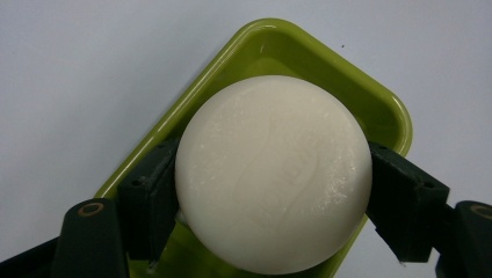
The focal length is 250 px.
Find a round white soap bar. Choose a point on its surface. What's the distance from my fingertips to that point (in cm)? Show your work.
Where the fingertips would meet: pixel (267, 155), depth: about 11.4 cm
Round white soap bar: pixel (274, 168), depth: about 7.3 cm
Ahead = object depth - fingertip depth = 7.3 - 11.4 = -4.1 cm
Right of the fingertips: about -0.1 cm
Down from the fingertips: about 0.1 cm
Total distance = sqrt(ahead^2 + right^2 + down^2) = sqrt((-4.1)^2 + (-0.1)^2 + 0.1^2) = 4.1 cm
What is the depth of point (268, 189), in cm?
7.2
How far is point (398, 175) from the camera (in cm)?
7.3
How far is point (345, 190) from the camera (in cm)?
7.3
